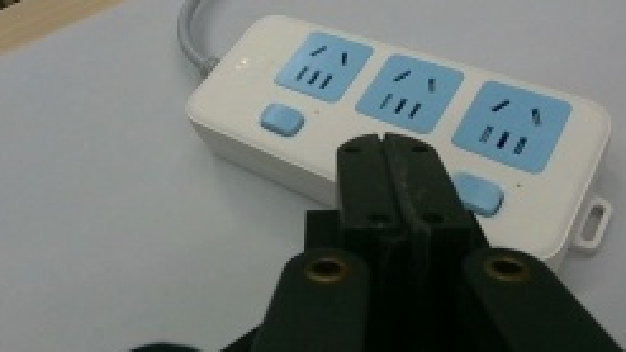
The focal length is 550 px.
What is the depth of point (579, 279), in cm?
19.4
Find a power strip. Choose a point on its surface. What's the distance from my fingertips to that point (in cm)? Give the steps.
Where the fingertips would meet: pixel (383, 178), depth ≈ 11.4 cm
Power strip: pixel (313, 84), depth ≈ 23.4 cm
Forward = object depth - fingertip depth = 23.4 - 11.4 = 12.0 cm
Right of the fingertips ≈ -2.0 cm
Down from the fingertips ≈ -3.2 cm
Straight-line distance = sqrt(forward^2 + right^2 + down^2) = sqrt(12.0^2 + (-2.0)^2 + (-3.2)^2) = 12.6 cm
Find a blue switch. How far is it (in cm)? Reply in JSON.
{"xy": [480, 193], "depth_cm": 18.6}
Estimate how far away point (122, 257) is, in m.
0.239
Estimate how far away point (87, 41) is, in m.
0.338
